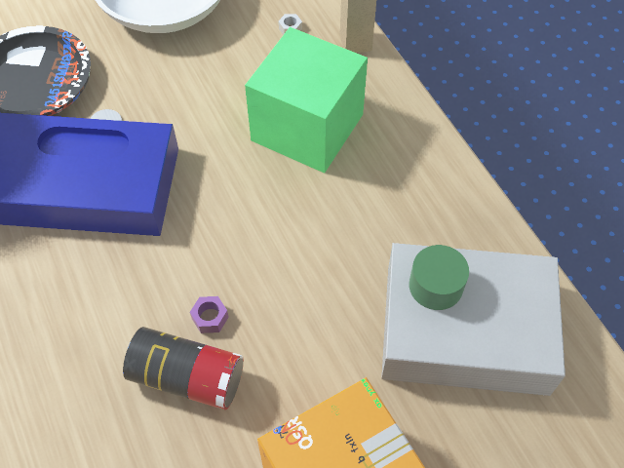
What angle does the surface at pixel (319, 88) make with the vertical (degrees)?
about 90 degrees
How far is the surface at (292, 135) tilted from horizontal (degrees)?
about 90 degrees
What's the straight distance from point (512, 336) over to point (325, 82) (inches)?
about 6 in
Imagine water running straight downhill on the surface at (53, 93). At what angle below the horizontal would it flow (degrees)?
about 0 degrees
